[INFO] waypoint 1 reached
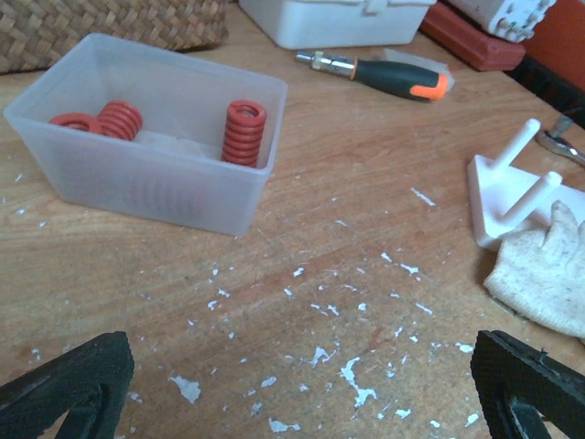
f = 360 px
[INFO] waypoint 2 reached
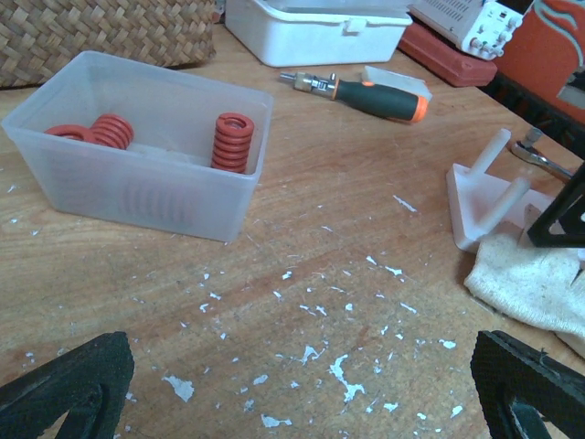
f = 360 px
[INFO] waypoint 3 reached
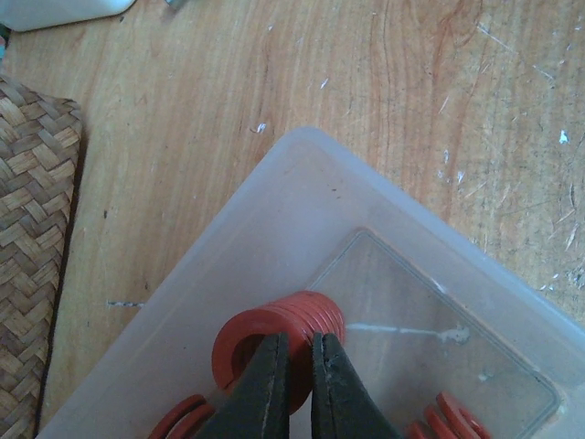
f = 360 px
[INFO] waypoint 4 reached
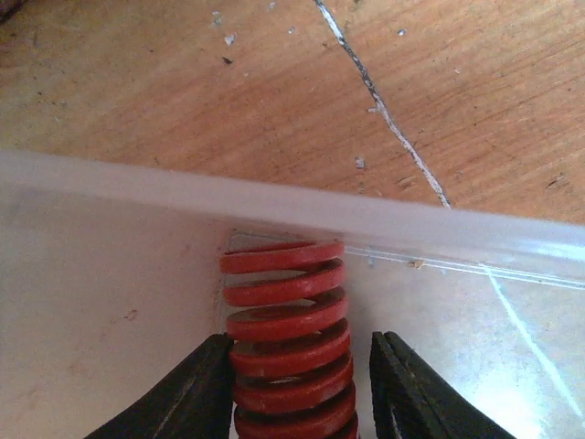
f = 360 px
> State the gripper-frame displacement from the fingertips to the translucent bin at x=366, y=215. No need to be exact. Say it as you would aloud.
right by two centimetres, then up by three centimetres, then forward by two centimetres
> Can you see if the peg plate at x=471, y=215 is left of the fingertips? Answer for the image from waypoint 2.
no
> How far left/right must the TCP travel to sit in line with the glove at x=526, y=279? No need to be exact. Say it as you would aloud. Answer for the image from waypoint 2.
right by eighteen centimetres
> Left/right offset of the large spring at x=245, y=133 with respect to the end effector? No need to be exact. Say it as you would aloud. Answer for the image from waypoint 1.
left by four centimetres
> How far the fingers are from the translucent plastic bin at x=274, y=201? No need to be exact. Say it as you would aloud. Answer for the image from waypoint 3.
four centimetres
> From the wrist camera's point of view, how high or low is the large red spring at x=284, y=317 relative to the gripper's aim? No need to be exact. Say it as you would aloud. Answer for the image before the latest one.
up by one centimetre
